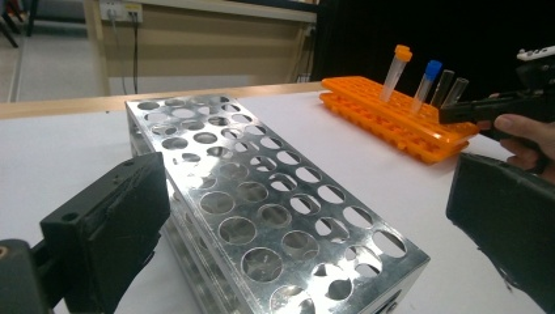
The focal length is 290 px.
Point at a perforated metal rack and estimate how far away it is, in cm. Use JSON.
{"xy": [286, 249], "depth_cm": 14.3}
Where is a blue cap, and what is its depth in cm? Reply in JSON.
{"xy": [433, 64], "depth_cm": 37.0}
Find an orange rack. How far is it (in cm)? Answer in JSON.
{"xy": [432, 140], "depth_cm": 38.5}
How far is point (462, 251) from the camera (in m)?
0.270
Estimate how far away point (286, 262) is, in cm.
13.6
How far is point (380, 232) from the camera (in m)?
0.166
